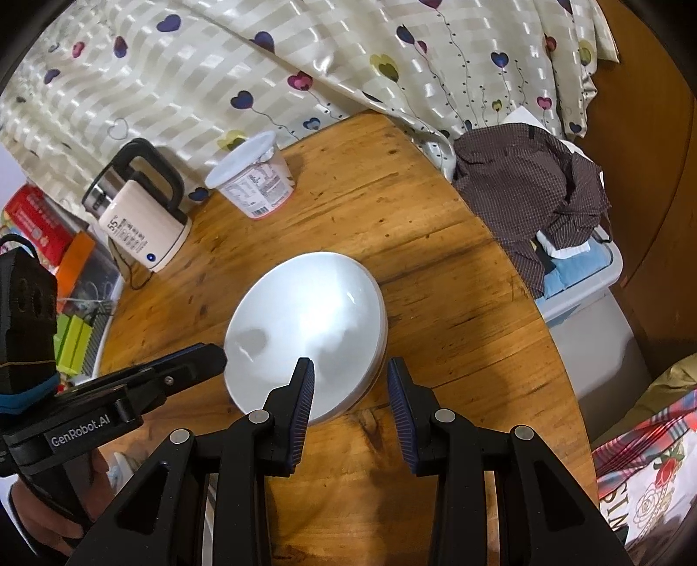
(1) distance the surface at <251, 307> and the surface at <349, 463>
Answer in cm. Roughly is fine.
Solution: 13
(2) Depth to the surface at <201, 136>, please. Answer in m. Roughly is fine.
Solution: 0.43
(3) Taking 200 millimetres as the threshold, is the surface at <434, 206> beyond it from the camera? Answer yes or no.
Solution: yes
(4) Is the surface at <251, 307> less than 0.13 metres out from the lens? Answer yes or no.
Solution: no
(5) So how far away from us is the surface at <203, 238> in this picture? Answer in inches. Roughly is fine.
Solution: 17
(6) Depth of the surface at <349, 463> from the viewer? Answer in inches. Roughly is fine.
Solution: 6
